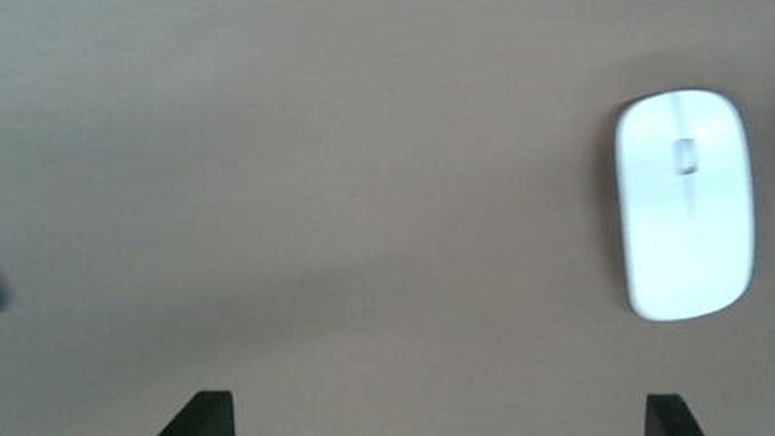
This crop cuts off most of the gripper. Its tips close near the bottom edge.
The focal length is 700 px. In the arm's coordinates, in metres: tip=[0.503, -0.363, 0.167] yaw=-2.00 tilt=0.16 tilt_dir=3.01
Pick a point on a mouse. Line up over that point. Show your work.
Mouse: pixel (685, 204)
Spot straight below the gripper: (444, 213)
Offset right in the picture ≈ 0.108 m
Offset up in the picture ≈ 0.007 m
Picture right, in the arm's axes = (cos(yaw), sin(yaw)) = (cos(-2.00), sin(-2.00)) = (-0.416, -0.909)
Picture up, in the arm's axes = (-sin(yaw), cos(yaw)) = (0.909, -0.416)
Move = offset right · picture right + offset up · picture up = 0.108 · (-0.416, -0.909) + 0.007 · (0.909, -0.416) = (-0.039, -0.101) m
Target = tip + move = (0.503, -0.363) + (-0.039, -0.101) = (0.464, -0.464) m
Distance to move = √((-0.039)² + (-0.101)²) = 0.108 m
Lined up to begin with (within 0.02 m)? 0.108 ≥ 0.02, so no
